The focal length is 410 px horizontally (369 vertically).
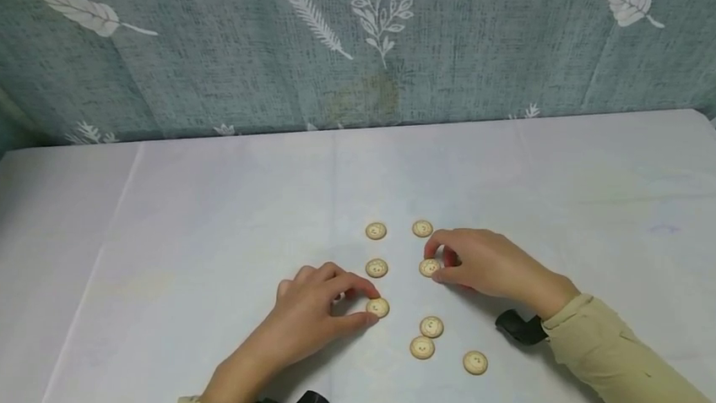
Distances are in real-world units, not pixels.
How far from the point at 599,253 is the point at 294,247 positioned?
358 millimetres

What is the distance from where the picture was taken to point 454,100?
1.906 ft

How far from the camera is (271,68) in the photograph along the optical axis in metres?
0.558

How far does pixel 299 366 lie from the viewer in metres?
0.406

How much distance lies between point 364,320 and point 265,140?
0.327m

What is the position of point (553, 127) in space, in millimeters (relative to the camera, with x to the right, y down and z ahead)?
(285, -121, 578)

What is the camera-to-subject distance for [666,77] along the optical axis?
54.4 centimetres

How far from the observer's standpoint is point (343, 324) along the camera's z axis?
392 millimetres

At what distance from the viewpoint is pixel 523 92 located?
570 mm

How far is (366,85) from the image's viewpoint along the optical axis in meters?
0.568

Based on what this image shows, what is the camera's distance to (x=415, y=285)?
44.2 cm

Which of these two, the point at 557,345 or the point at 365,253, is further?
the point at 365,253

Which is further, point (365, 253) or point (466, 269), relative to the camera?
point (365, 253)

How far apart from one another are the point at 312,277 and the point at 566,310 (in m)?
0.249

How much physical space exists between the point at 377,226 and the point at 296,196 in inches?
4.53

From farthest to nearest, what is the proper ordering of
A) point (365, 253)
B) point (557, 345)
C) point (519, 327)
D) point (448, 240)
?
point (365, 253)
point (448, 240)
point (519, 327)
point (557, 345)

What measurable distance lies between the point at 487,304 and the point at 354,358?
15.1cm

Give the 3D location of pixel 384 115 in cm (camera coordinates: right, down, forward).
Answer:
(4.0, -13.5, 60.0)

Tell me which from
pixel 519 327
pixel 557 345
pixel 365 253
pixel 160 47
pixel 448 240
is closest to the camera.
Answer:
pixel 557 345

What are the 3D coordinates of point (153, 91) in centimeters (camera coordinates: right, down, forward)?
(-26.2, -15.6, 59.6)

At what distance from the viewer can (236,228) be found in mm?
511

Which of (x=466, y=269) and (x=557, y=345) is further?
(x=466, y=269)

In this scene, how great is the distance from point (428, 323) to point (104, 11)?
0.518 meters
